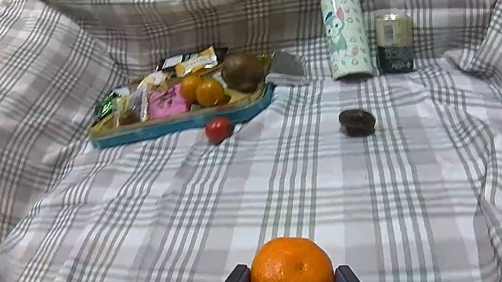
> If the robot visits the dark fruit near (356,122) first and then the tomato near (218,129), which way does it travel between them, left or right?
left
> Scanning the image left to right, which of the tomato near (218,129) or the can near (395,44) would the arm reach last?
the can
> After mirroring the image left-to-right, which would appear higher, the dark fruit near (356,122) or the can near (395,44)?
the can
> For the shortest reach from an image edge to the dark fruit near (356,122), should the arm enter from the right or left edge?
right
